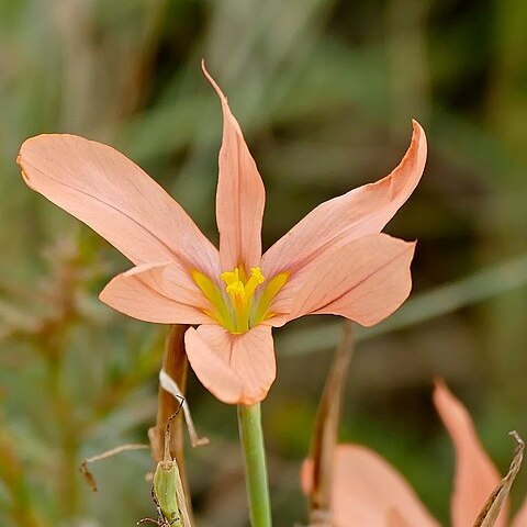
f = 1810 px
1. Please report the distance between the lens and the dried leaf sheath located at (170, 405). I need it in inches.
Around 8.6 in.
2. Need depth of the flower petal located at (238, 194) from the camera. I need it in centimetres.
Around 23.2 cm.
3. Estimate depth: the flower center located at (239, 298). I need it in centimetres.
Around 22.5 cm.
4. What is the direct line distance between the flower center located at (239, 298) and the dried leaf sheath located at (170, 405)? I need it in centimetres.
Around 1.7 cm.
